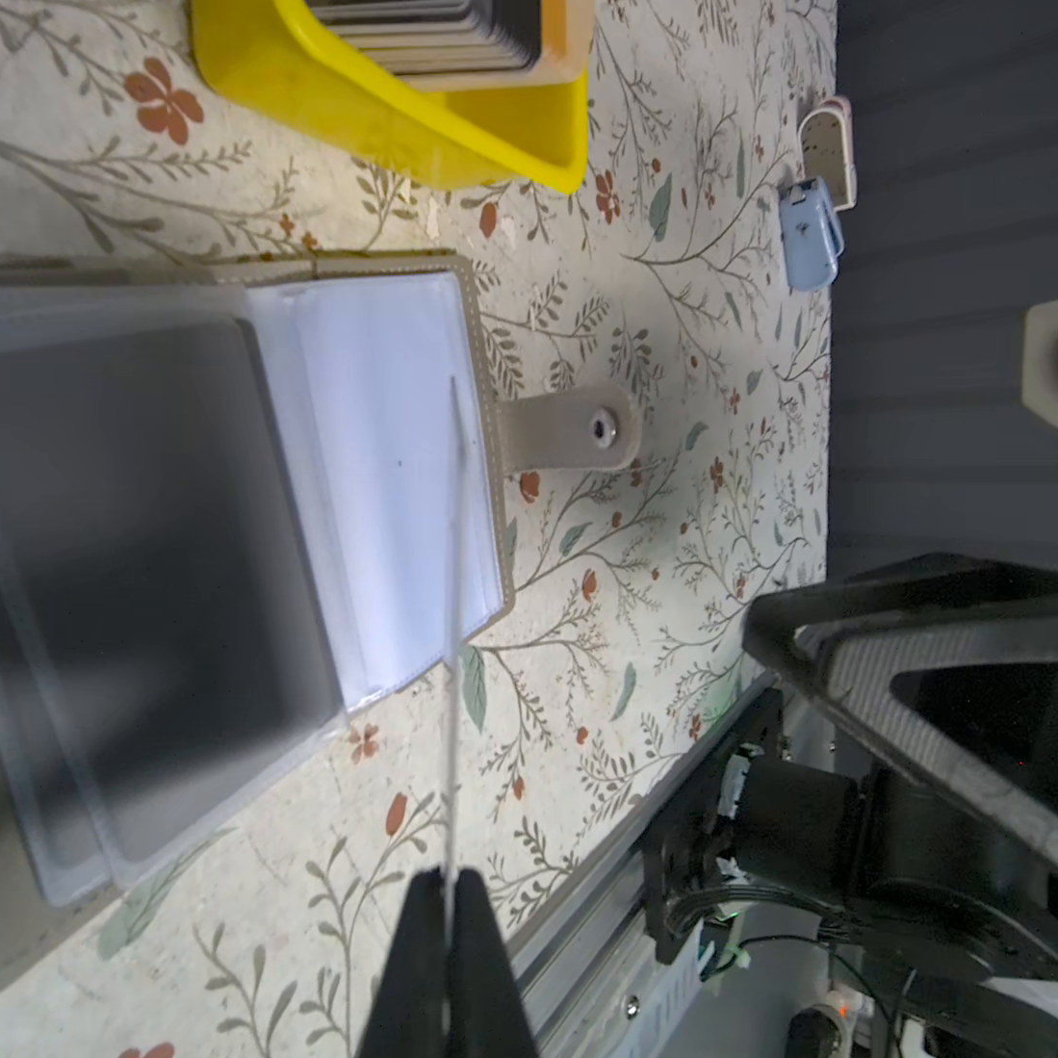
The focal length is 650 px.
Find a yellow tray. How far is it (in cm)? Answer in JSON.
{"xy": [278, 64], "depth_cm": 11.6}
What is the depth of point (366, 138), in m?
0.145
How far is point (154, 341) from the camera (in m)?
0.115
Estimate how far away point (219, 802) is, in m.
0.131
